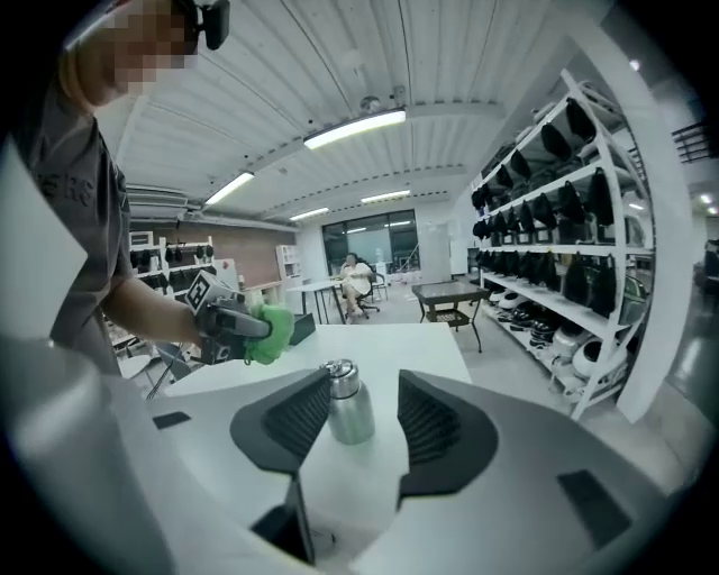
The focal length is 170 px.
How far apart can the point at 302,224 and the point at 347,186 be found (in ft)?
7.171

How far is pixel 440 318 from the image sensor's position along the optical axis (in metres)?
1.714

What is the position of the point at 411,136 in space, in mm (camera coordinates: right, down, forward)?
(762, -2408, 2106)

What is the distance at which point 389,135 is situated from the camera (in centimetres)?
207.1

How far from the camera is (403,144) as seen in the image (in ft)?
7.597

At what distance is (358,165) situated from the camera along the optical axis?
2.937m

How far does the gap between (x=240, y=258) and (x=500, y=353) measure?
554.3cm

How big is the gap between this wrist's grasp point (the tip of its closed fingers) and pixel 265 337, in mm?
186

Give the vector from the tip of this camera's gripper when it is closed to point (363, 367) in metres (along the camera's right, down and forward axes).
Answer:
(0.006, 0.163, 0.324)

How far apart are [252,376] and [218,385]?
0.359 feet

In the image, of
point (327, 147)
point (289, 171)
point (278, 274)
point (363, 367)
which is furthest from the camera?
point (278, 274)

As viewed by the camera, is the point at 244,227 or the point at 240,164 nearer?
the point at 240,164

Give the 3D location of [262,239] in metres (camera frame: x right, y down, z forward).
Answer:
(-3.177, -1.501, 4.737)

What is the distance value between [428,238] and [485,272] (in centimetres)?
310.1

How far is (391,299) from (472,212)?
3.728 m

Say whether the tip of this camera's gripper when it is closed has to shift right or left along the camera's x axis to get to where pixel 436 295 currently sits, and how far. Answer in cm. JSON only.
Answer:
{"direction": "right", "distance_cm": 64.2}

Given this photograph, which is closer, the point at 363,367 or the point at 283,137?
the point at 363,367

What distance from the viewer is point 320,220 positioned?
512.9 cm

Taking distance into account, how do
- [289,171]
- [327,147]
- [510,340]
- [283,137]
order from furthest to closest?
[289,171] > [327,147] > [283,137] > [510,340]

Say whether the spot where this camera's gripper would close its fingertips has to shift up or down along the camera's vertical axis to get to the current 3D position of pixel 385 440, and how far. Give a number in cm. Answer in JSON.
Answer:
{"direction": "down", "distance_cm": 19.6}

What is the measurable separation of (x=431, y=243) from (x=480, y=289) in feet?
12.801

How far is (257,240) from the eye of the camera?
179.87 inches

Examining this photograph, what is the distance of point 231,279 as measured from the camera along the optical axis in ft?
10.699

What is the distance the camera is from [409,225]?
16.160 feet

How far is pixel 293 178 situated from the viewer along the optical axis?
298.1 centimetres

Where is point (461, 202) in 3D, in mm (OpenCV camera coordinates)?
(3027, -2645, 4519)
